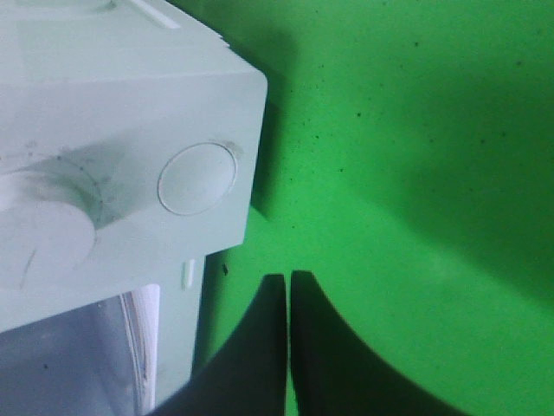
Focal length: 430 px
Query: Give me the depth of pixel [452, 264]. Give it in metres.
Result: 0.134 m
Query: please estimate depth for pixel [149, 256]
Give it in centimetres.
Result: 18.7 cm
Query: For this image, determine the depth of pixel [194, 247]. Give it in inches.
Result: 7.8 in
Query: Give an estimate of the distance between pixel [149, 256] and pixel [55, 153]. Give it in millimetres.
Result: 64 mm
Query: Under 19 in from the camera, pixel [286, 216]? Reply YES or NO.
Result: YES
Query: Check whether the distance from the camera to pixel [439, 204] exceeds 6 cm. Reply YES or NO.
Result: YES
